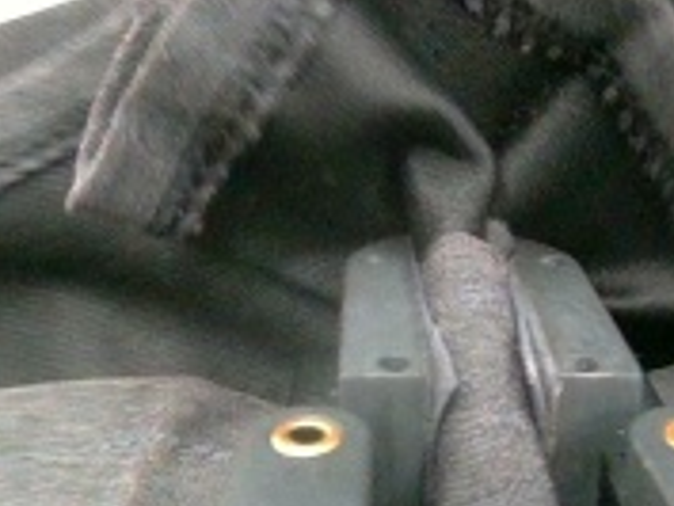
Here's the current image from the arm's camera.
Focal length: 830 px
Q1. Going by depth from the camera, is point (x=390, y=58) the nearer one relative to point (x=603, y=378)?
A1. no

Q2. Which is at less depth: point (x=531, y=51) or point (x=253, y=454)?
A2. point (x=253, y=454)

Q3. What is the depth value of point (x=253, y=28)? A rough figure will do.
A3. ~10 cm

Q4. Give me the range from the camera to point (x=561, y=245). A rough figure will do.
A4. ~13 cm

Q5. Quick check: how far is point (x=390, y=58) from point (x=531, y=51)? A rough figure will do.
A5. ~2 cm

